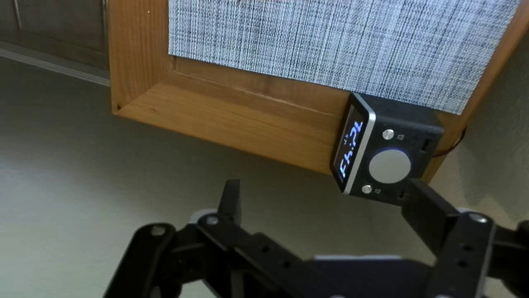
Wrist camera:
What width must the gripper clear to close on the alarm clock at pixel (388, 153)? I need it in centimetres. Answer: 9.6 centimetres
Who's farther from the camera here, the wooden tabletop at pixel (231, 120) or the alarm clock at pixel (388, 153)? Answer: the wooden tabletop
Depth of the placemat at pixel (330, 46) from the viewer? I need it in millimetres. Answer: 312 millimetres
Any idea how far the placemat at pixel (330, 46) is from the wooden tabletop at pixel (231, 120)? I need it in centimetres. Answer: 14.5 centimetres
